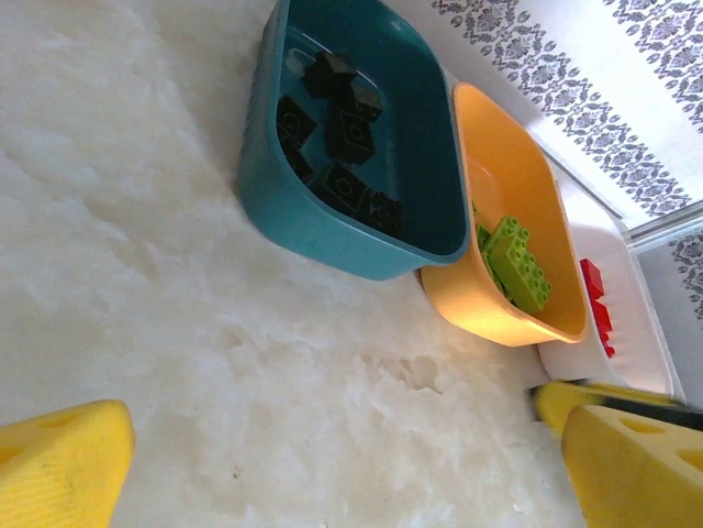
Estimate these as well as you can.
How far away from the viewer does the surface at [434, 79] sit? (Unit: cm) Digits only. 38.6
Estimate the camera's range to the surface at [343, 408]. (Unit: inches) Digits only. 10.4
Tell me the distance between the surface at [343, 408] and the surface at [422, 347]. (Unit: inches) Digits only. 3.6
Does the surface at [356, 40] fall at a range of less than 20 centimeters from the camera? no
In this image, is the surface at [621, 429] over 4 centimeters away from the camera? yes
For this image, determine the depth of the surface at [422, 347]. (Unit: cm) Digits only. 32.9
